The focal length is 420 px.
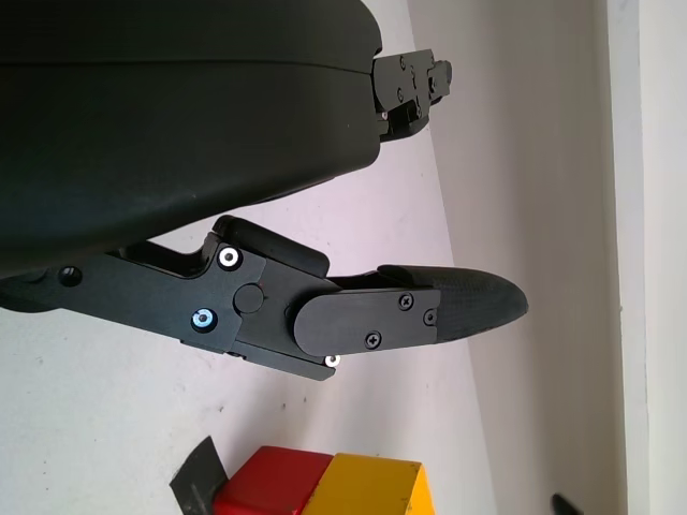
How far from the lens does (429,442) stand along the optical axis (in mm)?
477

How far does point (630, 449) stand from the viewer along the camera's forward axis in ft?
1.576

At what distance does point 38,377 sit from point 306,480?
4.95 inches

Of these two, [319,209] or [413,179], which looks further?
[413,179]

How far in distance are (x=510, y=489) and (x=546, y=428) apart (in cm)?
15.5

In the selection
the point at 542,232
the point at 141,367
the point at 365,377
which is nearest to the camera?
the point at 141,367

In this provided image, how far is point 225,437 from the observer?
21.5 centimetres

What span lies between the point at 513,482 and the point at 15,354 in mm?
709

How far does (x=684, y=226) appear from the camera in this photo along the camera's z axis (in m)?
0.404

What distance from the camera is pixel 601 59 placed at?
0.379m

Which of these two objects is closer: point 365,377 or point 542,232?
point 365,377

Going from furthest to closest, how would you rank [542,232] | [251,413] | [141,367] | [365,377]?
[542,232] > [365,377] > [251,413] > [141,367]

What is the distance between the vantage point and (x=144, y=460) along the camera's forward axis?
0.173m

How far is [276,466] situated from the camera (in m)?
0.218

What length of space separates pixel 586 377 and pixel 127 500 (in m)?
0.513

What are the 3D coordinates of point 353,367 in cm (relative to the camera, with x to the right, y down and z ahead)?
(0.9, 9.2, 34.0)

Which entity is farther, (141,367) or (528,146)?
(528,146)

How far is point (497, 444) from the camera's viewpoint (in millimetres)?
634

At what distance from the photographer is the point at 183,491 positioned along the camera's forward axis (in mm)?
189

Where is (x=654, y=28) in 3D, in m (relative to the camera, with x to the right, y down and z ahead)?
(0.263, -0.191, 0.354)

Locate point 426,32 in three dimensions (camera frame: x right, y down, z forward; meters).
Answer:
(0.090, -0.238, 0.449)

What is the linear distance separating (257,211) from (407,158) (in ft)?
0.773

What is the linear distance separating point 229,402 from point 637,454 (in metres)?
0.499
